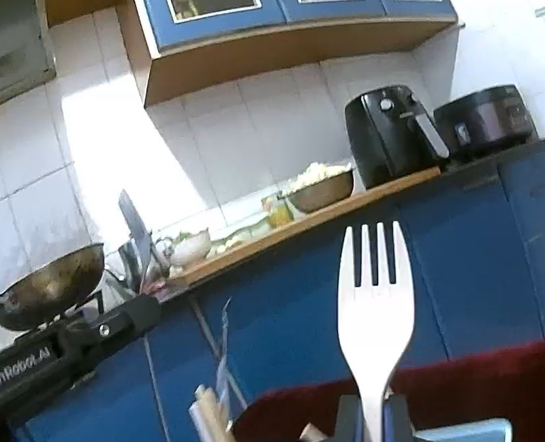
### Tell me how far into the scene the spot at 269,126 sits, measured from the camera.
A: 53 inches
B: 37 inches
A

### Please tell me the depth of the spot at 413,384 as seen from the camera.
A: 17 inches
B: 6 inches
C: 8 inches
D: 12 inches
A

### Estimate the camera's range to the spot at 113,234.
A: 71 inches
B: 28 inches
C: 45 inches
D: 18 inches
C

### Is the gap between the camera and the spot at 195,355 smaller than 55 inches?
A: No
B: Yes
B

### Looking at this photo, what's the depth of the spot at 394,15?
A: 211 inches
B: 48 inches
C: 100 inches
D: 23 inches
B

### How far away from the viewer does the spot at 265,62 sit?
A: 50 inches
B: 32 inches
C: 119 inches
D: 77 inches
A

### How much distance lies between the spot at 113,234 and the spot at 195,355, point to point?
A: 23 inches
B: 39 inches
C: 108 inches
D: 65 inches
A

### What distance is the spot at 265,426 from the camera at?
A: 12 inches
B: 30 inches
C: 19 inches
C

